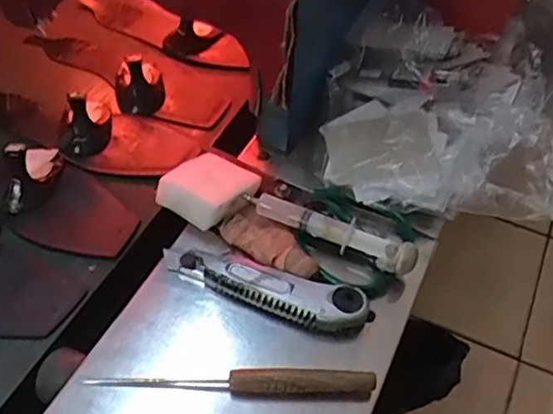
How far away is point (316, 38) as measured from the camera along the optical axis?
59.6 cm

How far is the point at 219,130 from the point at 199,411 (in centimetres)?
31.1

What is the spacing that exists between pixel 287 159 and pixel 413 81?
151 mm

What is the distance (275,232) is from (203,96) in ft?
0.780

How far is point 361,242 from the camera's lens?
1.638 feet

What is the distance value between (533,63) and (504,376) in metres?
0.914

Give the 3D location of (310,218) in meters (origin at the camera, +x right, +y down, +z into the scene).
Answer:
(0.028, 0.009, 0.511)

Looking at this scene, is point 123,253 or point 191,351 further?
point 123,253

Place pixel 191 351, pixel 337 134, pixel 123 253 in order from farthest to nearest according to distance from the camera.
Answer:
1. pixel 337 134
2. pixel 123 253
3. pixel 191 351

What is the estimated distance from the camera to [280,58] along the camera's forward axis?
1.688ft

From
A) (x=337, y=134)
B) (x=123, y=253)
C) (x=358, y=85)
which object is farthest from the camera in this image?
(x=358, y=85)

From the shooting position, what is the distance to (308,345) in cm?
46.5

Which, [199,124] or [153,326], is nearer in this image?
[153,326]

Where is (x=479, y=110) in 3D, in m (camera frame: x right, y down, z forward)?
(0.190, -0.090, 0.581)

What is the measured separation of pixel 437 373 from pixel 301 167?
16.26 inches

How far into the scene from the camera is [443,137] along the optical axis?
57.4 centimetres

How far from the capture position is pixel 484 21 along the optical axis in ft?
2.403

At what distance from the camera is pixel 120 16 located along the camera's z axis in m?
0.790

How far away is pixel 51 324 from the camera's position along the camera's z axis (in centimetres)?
47.7

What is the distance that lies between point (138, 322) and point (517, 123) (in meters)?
0.369

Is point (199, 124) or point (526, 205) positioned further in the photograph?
point (199, 124)

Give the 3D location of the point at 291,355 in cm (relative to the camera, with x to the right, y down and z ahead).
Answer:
(1.1, 11.1, 46.1)

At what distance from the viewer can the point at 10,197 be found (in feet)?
1.844
